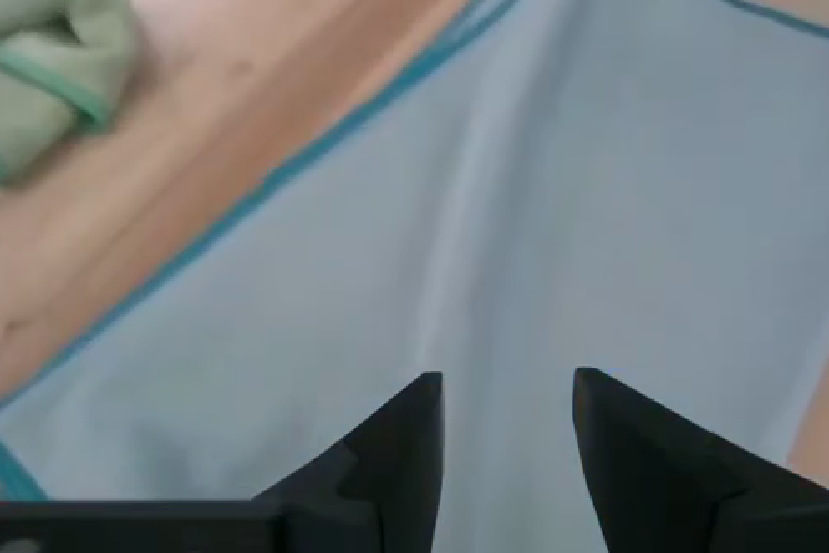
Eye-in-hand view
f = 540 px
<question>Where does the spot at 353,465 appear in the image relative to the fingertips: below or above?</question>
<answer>below</answer>
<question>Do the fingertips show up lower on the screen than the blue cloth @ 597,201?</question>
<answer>yes</answer>
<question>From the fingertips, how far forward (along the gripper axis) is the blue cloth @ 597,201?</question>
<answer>about 11.2 centimeters</answer>
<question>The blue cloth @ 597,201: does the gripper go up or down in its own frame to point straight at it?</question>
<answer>up</answer>
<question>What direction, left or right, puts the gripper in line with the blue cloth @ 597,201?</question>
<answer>right</answer>
